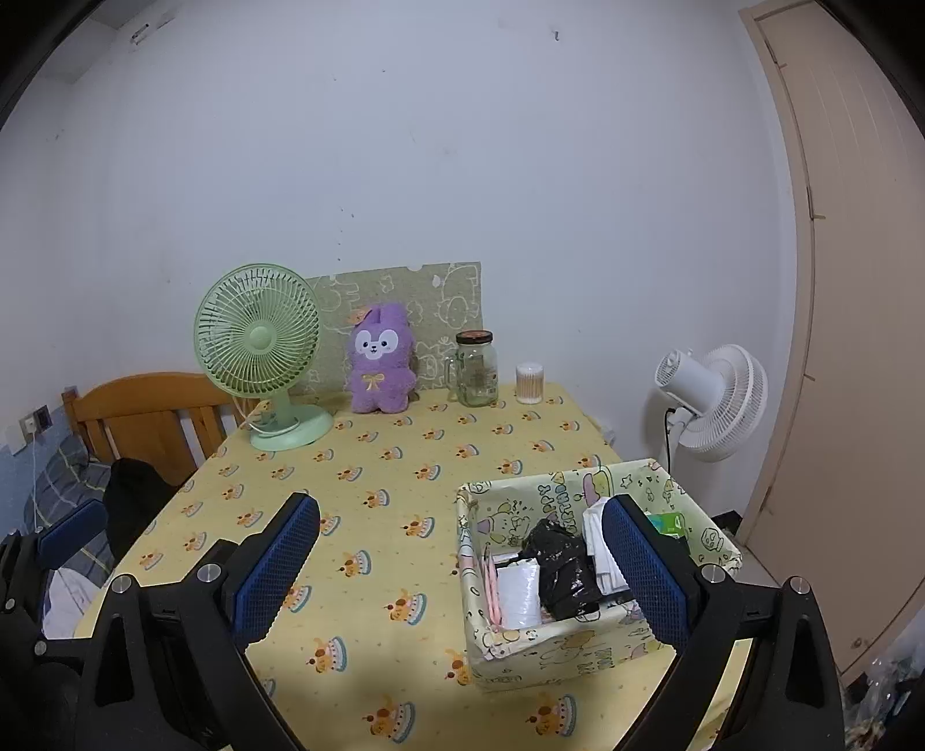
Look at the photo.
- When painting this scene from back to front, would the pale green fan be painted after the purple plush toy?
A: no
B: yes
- B
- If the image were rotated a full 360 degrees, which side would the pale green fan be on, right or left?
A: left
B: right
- A
